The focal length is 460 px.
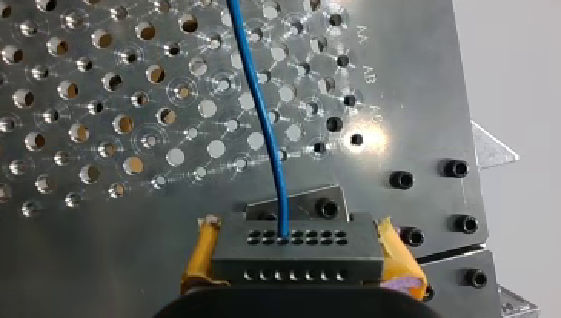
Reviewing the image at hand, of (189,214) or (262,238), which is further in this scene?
(189,214)

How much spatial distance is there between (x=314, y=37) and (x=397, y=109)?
55mm

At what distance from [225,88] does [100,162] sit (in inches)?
2.68

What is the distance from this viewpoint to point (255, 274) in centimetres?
10.7

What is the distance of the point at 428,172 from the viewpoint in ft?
0.78

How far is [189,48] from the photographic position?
22.1 centimetres

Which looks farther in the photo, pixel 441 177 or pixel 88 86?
pixel 441 177

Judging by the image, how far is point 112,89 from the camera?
0.22 m

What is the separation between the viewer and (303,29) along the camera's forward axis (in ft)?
0.75

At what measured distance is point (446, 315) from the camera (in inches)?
9.57

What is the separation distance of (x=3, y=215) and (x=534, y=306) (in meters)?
0.29

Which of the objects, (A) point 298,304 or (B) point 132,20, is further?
(B) point 132,20

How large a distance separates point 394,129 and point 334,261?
14.3cm

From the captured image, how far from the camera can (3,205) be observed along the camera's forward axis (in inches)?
8.49

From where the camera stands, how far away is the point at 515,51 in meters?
0.27

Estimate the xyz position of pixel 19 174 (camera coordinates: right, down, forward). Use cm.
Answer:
(-12.0, 0.7, 21.6)

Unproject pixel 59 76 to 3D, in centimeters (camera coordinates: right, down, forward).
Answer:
(-10.1, -3.8, 21.5)

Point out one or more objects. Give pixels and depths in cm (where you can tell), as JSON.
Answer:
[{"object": "dark connector block", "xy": [298, 269], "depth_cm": 10.7}, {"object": "thin blue cable", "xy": [263, 120]}, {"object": "perforated table", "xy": [76, 132], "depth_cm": 21.8}]
